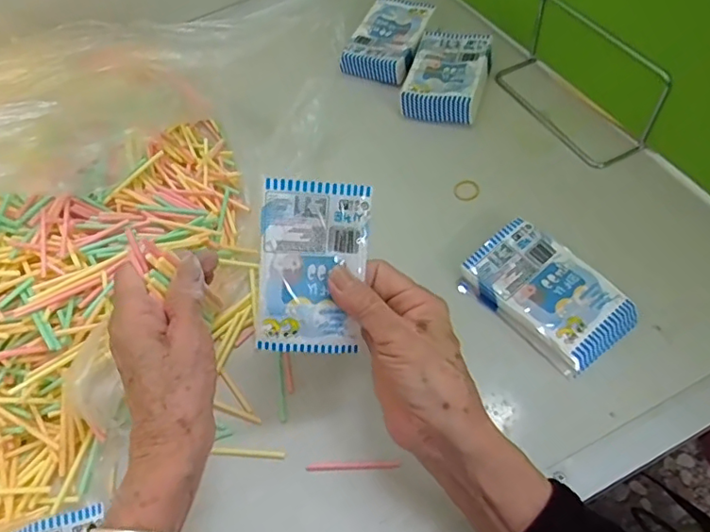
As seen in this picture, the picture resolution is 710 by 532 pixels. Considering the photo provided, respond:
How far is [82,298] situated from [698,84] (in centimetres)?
46.5

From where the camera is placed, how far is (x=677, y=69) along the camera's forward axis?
0.427 metres

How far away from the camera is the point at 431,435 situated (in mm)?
308

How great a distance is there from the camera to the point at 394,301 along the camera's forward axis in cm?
34.0

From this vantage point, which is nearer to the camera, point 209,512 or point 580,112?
point 209,512

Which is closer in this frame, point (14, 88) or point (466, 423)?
point (466, 423)

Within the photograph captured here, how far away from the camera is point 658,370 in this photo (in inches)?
15.87

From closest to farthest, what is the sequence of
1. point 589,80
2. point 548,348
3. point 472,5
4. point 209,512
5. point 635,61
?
point 209,512 < point 548,348 < point 635,61 < point 589,80 < point 472,5

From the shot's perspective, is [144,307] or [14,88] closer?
[144,307]

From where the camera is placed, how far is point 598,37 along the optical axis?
484mm

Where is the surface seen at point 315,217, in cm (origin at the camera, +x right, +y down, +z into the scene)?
(-2.4, -2.9, 33.5)

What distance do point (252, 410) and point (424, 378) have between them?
0.149 m

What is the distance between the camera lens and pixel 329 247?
34.1 centimetres

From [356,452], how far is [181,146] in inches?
12.06

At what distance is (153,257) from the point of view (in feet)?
1.078

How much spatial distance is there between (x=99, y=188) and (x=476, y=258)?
30.1 centimetres

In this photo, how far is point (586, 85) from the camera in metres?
0.530

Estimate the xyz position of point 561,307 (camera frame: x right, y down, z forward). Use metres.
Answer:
(0.145, 0.030, 0.410)

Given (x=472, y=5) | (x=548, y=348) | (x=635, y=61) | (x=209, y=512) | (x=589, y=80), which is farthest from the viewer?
(x=472, y=5)

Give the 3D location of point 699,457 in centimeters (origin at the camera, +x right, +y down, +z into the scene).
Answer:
(49.9, 27.9, 86.1)

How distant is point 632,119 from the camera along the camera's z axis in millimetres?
505

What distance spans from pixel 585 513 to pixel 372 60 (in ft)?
1.400

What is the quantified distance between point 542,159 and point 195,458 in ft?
1.279
